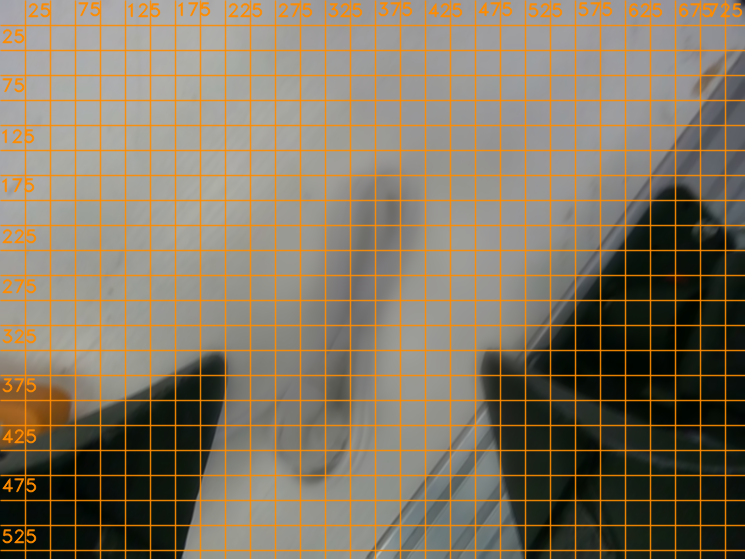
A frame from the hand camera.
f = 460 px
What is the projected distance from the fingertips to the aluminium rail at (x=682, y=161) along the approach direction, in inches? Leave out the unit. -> 7
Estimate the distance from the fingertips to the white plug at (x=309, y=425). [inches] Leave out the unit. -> 5
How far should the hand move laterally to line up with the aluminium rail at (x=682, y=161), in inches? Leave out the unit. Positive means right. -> +8
